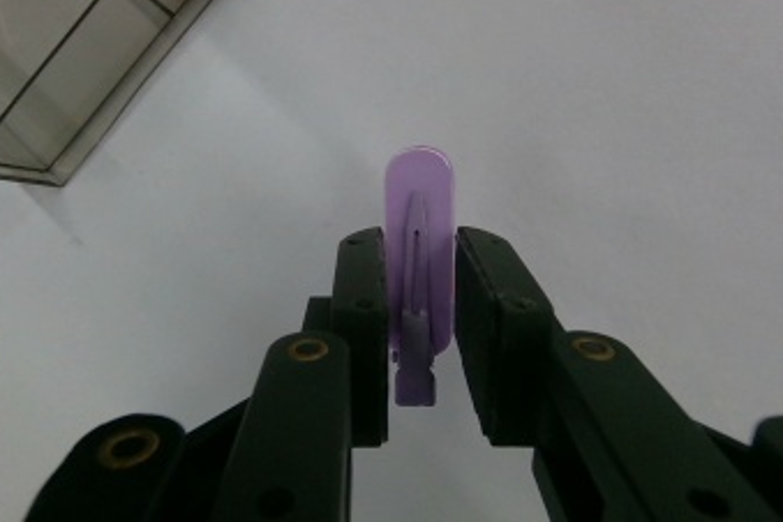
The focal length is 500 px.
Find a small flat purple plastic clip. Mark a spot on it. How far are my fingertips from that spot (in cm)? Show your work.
Where the fingertips would meet: pixel (419, 273), depth: about 11.2 cm
Small flat purple plastic clip: pixel (421, 229), depth: about 8.6 cm
Ahead = object depth - fingertip depth = 8.6 - 11.2 = -2.6 cm
Right of the fingertips: about -0.2 cm
Down from the fingertips: about -0.9 cm
Total distance = sqrt(ahead^2 + right^2 + down^2) = sqrt((-2.6)^2 + (-0.2)^2 + (-0.9)^2) = 2.8 cm
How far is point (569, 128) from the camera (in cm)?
14.5
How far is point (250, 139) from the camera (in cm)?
15.4
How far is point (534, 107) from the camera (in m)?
0.146
